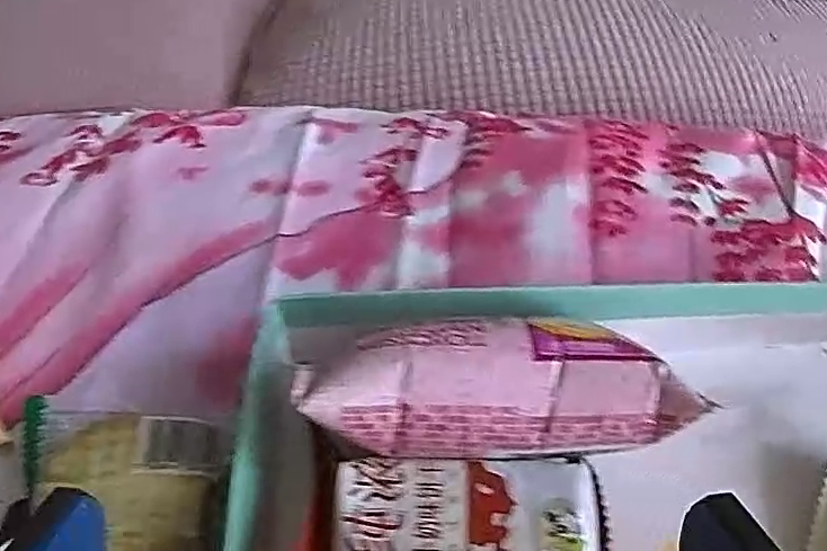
1. Give the pixel coordinates of the teal-rimmed tray.
[252, 510]
2. Point to a red packet, then give the depth in centimetres.
[467, 538], 15 cm
3. Find a pink packet and give the pixel.
[488, 391]
